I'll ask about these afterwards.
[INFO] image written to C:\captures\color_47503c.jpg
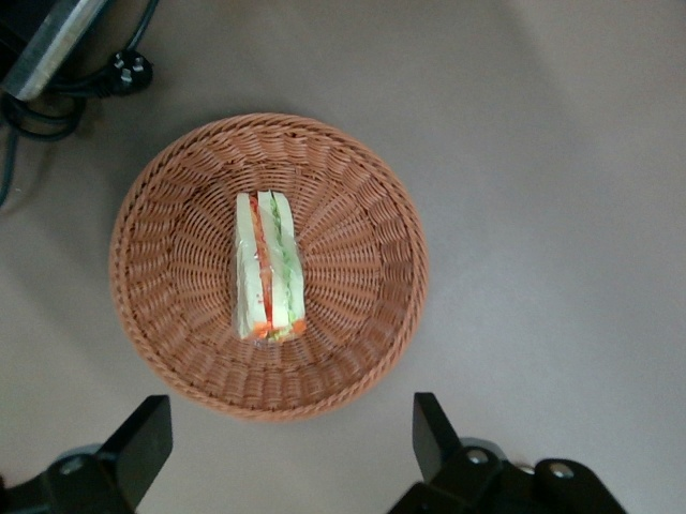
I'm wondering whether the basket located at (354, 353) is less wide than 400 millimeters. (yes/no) Yes
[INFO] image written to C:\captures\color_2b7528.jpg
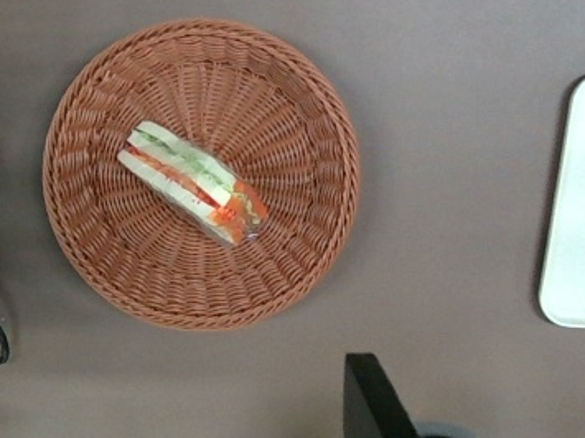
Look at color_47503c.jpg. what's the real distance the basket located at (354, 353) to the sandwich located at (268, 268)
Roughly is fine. 146 millimeters
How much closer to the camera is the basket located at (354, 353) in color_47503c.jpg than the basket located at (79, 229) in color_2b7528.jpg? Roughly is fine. 178 millimeters
